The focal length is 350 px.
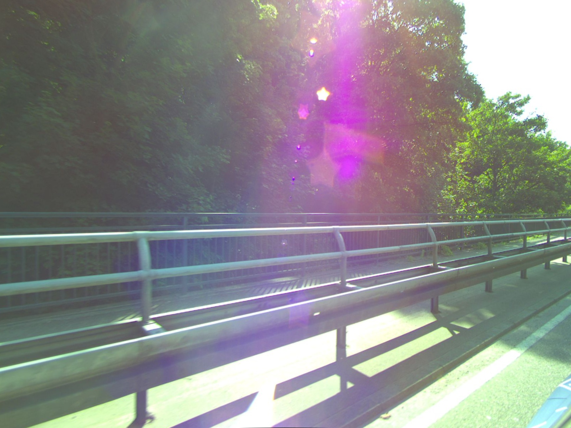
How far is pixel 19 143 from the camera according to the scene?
6750 millimetres

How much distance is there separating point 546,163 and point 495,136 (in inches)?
215

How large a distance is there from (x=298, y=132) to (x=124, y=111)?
6872mm

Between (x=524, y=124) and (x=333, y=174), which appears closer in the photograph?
(x=333, y=174)

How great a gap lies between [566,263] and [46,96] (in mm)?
12436

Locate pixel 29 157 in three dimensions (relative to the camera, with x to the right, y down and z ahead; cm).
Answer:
(-440, -93, 609)

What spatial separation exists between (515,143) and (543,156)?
2925 millimetres

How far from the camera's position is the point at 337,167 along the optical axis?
1540 centimetres

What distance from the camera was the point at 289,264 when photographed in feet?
40.5

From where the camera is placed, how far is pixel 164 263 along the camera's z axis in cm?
783

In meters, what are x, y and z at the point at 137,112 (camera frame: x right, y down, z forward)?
(-3.03, -2.00, 7.23)

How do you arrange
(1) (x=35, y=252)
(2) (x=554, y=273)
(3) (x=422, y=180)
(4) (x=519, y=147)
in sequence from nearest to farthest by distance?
(1) (x=35, y=252) < (2) (x=554, y=273) < (3) (x=422, y=180) < (4) (x=519, y=147)

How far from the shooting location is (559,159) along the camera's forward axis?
2938cm

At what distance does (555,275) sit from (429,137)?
16.1 m

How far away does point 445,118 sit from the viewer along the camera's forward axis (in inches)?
738

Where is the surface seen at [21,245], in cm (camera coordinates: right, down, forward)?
(-489, 55, 658)

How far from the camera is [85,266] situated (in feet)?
21.1

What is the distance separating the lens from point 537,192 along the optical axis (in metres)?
24.9

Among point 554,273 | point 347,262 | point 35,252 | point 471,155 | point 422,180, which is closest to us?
point 35,252

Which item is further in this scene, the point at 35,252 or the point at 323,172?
the point at 323,172

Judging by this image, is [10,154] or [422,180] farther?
[422,180]

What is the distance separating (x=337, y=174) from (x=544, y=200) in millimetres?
17959

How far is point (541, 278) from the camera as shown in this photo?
23.8ft
